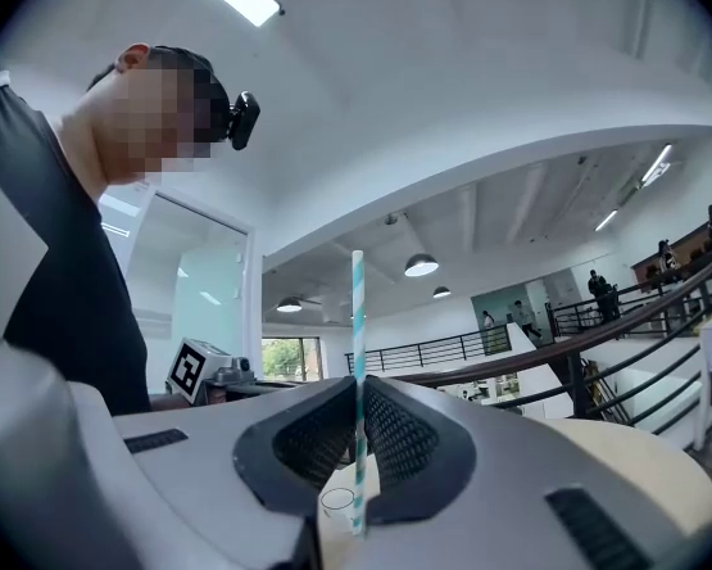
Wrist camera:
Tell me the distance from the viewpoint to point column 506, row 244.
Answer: Around 564.8 cm
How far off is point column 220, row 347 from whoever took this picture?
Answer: Around 129.6 cm
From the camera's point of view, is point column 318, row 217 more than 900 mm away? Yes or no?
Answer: Yes
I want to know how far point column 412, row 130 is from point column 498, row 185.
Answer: Around 312.2 cm
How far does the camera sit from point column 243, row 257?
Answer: Around 166.9 cm
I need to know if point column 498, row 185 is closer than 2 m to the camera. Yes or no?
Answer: No
